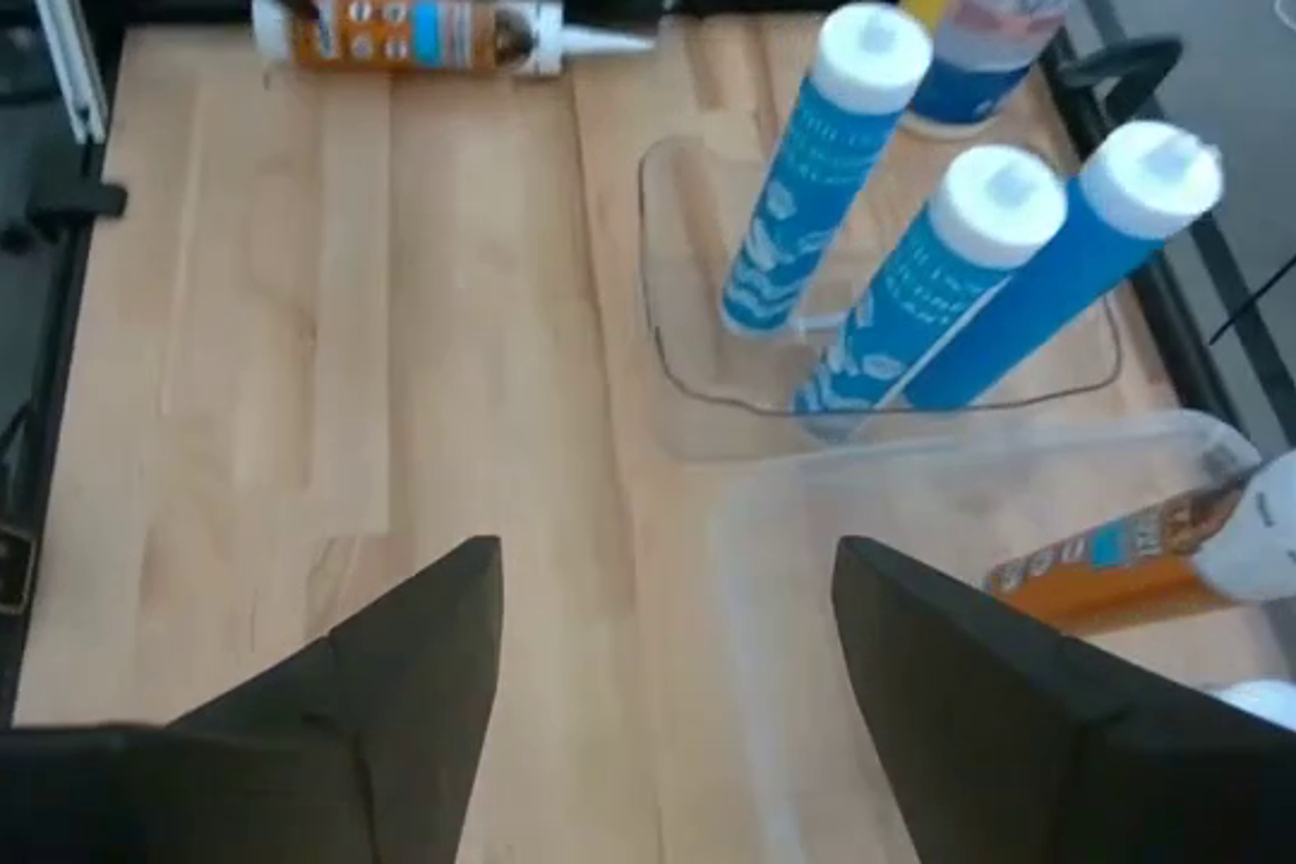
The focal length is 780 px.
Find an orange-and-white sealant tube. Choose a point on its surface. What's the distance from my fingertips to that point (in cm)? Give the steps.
Where the fingertips would meet: pixel (676, 566), depth ≈ 10.9 cm
Orange-and-white sealant tube: pixel (1261, 538), depth ≈ 27.2 cm
Forward = object depth - fingertip depth = 27.2 - 10.9 = 16.3 cm
Right of the fingertips ≈ 22.3 cm
Down from the fingertips ≈ 1.8 cm
Straight-line distance = √(forward² + right² + down²) = √(16.3² + 22.3² + 1.8²) = 27.7 cm
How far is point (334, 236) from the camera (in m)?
0.530
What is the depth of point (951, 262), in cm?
31.0
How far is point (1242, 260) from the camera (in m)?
1.629
